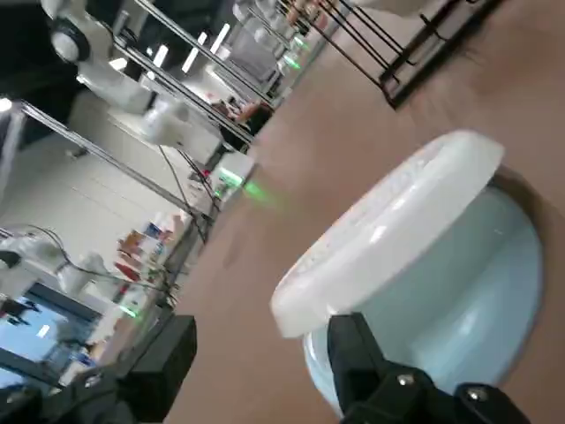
[request] I want to know how far the blue plate located at (452, 309) is from the camera. Tell me briefly.
[reply] Somewhere near 0.168 metres.
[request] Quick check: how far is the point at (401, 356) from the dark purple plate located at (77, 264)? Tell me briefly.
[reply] I don't see a dark purple plate.
[request] How far is the white plate located at (395, 231) from where the picture was taken? Tell me briefly.
[reply] Looks like 0.153 metres.
